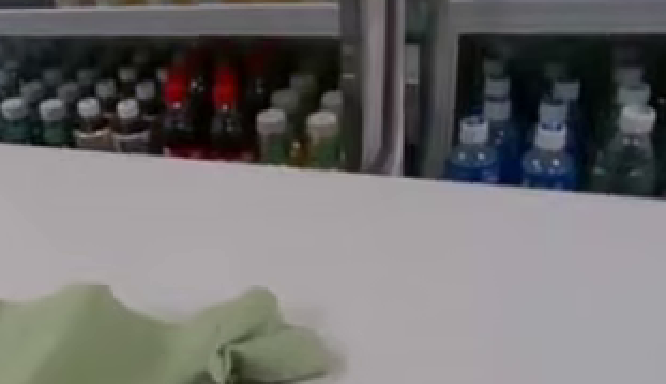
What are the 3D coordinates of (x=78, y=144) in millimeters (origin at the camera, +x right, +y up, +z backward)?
(-377, 71, -1012)

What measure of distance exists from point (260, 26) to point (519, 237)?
636 millimetres

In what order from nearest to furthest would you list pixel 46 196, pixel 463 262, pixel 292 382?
pixel 292 382 → pixel 463 262 → pixel 46 196

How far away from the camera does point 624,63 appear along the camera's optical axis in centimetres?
95.4

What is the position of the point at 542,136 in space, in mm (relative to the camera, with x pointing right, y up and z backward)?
(229, 60, -854)

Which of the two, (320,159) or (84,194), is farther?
(320,159)

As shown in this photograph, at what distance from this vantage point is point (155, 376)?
23.5 cm

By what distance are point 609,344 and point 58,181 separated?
25.7 cm

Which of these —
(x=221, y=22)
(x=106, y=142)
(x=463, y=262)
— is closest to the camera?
(x=463, y=262)

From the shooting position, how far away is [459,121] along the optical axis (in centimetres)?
97.3

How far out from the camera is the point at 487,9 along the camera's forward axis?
788 millimetres

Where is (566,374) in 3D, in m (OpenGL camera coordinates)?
(0.069, -0.055, -0.224)

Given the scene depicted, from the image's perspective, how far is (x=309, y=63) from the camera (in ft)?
3.50

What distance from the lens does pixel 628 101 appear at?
2.831ft

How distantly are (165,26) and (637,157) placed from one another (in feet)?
1.86

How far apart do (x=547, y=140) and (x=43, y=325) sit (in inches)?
28.34

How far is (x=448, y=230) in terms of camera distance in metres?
0.29

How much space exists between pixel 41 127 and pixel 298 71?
1.366ft

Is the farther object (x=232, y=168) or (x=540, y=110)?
(x=540, y=110)

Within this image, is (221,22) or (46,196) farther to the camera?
(221,22)

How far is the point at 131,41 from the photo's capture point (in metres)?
1.18

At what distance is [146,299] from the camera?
0.860ft

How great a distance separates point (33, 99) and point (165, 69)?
0.734ft
